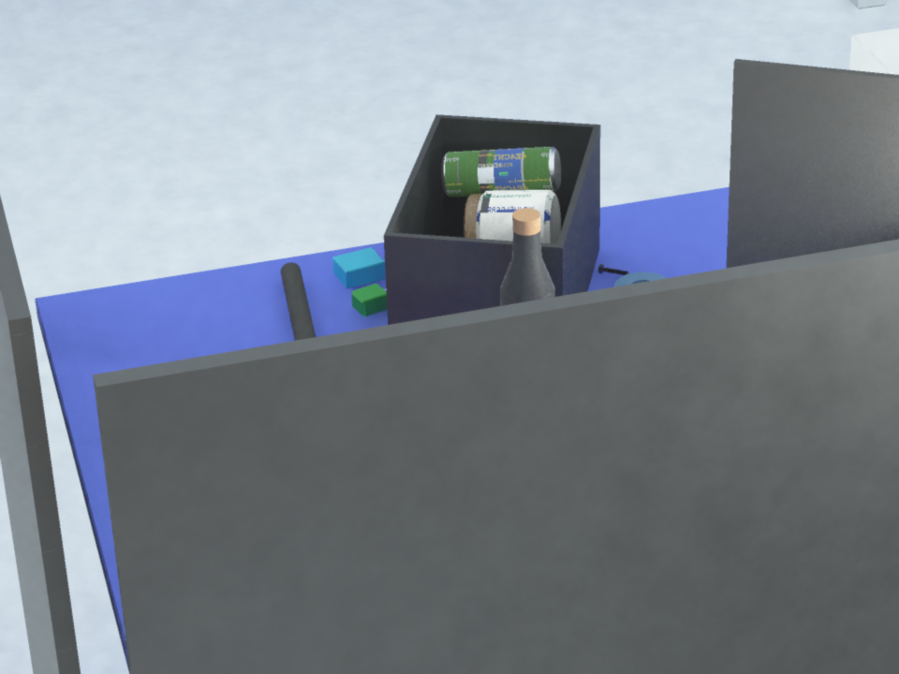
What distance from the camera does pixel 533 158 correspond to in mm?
2816

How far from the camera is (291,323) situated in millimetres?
2825

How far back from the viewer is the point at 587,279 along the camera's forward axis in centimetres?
288.6

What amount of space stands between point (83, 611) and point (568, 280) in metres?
1.24

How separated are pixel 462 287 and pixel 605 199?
6.603 feet

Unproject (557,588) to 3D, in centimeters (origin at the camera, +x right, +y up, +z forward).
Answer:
(10.0, -23.3, 224.8)

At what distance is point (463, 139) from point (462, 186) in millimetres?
113

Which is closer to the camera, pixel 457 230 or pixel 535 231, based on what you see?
pixel 535 231

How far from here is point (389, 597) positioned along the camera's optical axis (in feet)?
7.22

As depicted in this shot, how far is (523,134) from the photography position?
2.91 metres

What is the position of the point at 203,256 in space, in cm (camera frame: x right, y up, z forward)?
(-45.9, 15.1, 453.7)

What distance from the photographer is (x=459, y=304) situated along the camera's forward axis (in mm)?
2710

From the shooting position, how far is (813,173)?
2495 mm

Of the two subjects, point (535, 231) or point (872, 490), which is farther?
point (535, 231)

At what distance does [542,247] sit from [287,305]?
364 mm

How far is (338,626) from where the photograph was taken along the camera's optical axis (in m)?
2.20
